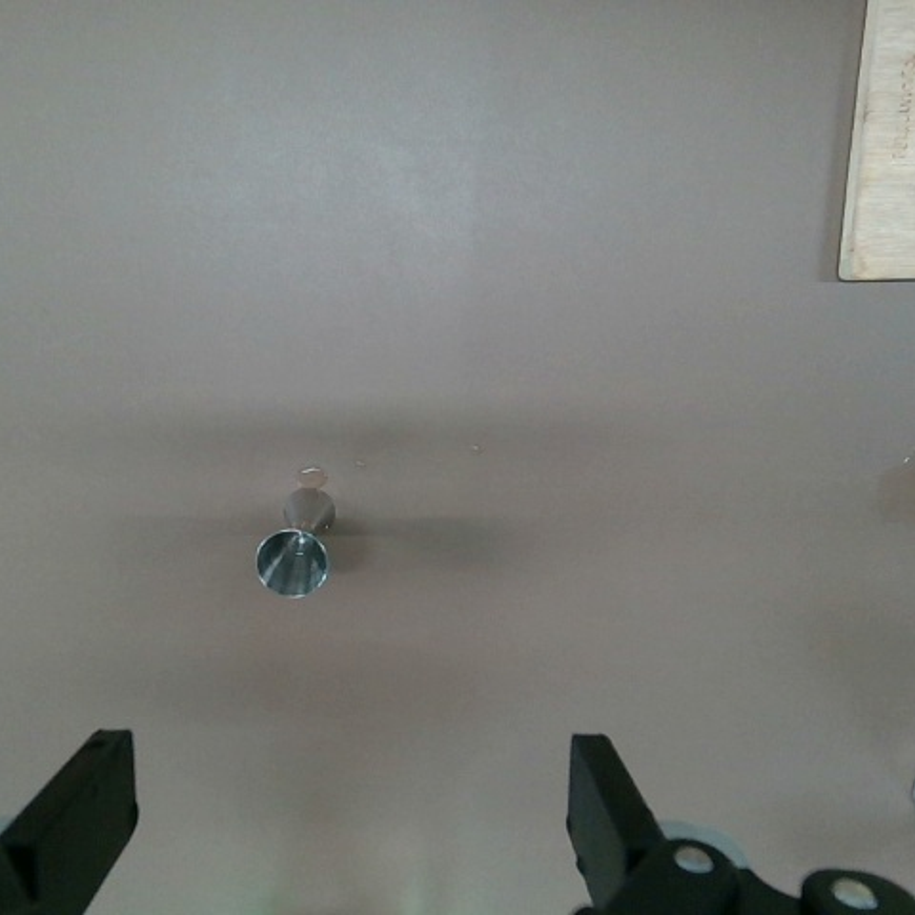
**how much further forward from the jaw tips to the shiny metal jigger
Measure in inches.**
12.8

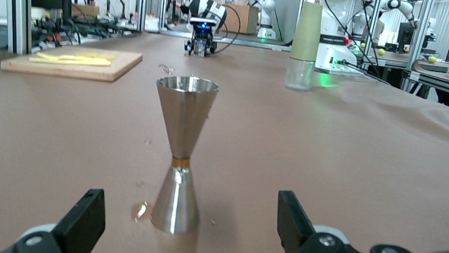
**how much further forward from the jaw tips to the polished metal jigger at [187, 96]
Measure in inches.**
1.6

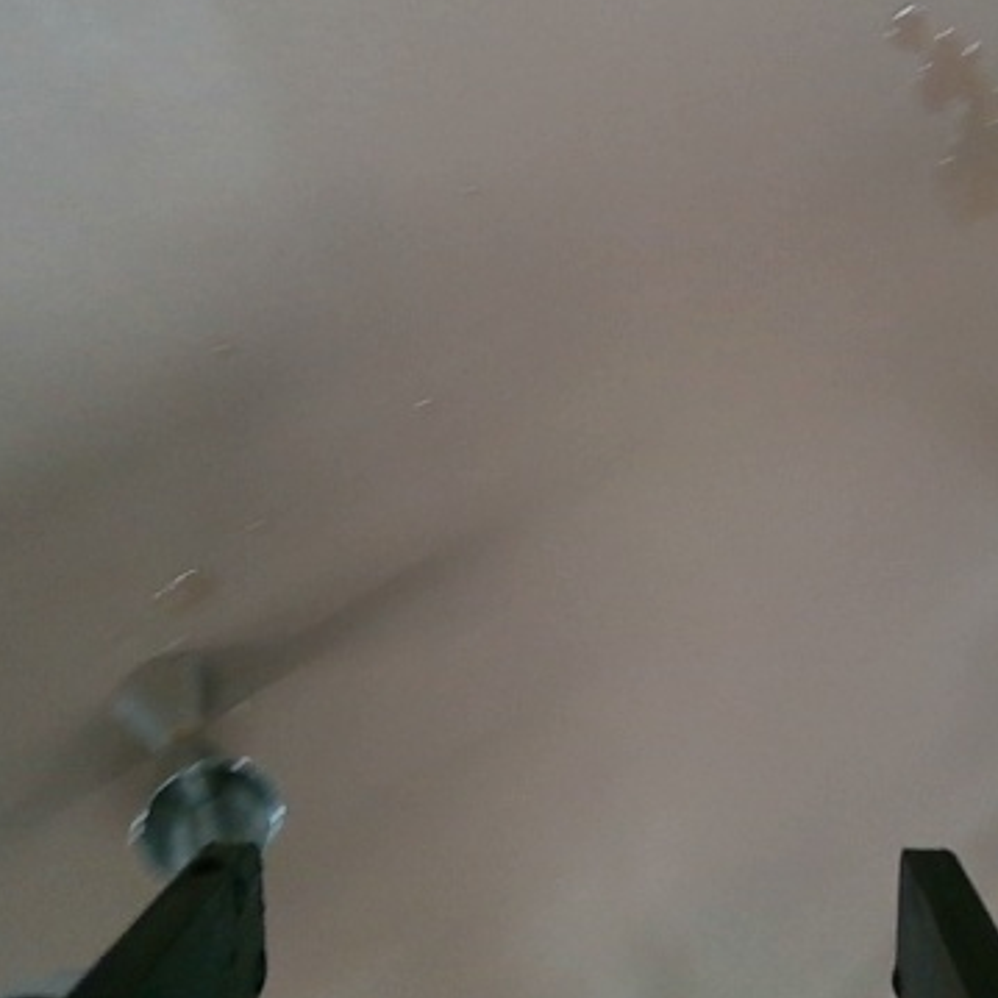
**how much further forward from the jaw tips to the metal jigger
Measure in inches.**
11.9

